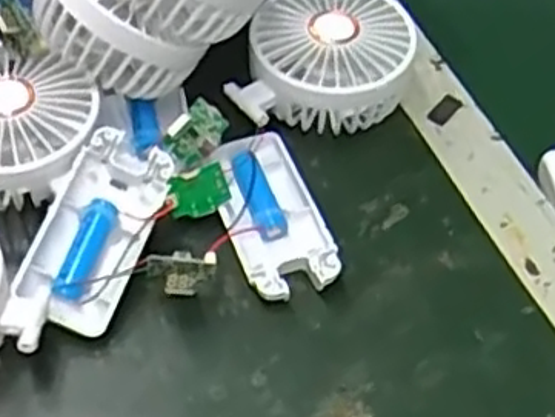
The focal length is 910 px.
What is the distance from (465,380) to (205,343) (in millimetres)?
117

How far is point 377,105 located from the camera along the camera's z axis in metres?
0.488

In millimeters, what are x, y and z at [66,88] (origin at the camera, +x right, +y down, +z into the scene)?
(-106, -61, 457)

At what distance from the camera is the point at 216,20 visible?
43.1 cm

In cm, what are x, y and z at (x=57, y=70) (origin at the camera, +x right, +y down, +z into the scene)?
(-11.0, -6.9, 45.3)

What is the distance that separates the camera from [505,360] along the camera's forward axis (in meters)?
0.413

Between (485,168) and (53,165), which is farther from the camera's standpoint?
(485,168)

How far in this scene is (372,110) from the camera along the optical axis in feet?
1.602

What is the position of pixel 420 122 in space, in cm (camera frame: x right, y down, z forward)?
(7.8, -4.7, 50.2)

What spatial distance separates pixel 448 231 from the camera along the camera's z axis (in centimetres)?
45.8

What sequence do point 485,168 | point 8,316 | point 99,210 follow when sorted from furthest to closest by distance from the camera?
1. point 485,168
2. point 99,210
3. point 8,316

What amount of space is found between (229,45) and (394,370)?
181 millimetres

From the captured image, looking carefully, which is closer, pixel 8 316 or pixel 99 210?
pixel 8 316

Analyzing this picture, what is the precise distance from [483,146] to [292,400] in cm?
18.7

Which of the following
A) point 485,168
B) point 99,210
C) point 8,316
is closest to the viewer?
point 8,316

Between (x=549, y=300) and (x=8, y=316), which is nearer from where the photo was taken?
(x=8, y=316)

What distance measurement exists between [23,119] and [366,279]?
0.598 feet

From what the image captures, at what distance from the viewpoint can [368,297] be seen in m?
0.431

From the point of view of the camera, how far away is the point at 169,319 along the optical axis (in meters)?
0.414

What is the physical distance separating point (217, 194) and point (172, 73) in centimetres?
6.8

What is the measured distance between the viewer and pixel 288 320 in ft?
1.367

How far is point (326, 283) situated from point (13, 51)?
0.196 m

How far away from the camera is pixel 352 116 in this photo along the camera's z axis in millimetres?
481
